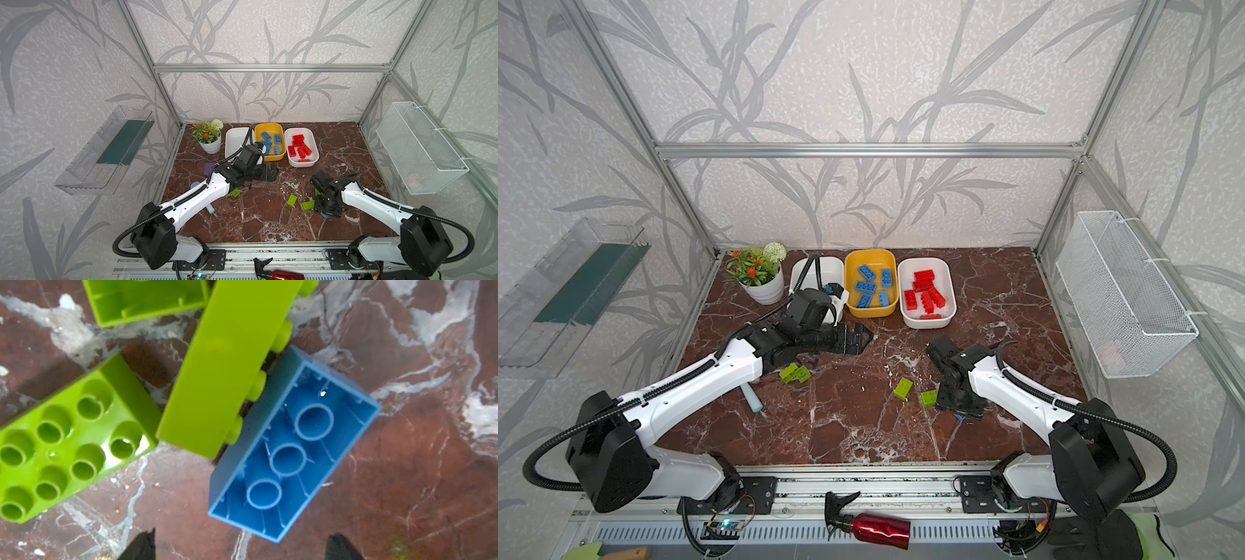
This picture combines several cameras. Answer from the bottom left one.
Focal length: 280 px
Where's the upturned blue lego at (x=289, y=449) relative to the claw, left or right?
Right.

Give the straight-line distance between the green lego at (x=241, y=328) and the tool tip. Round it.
3 inches.

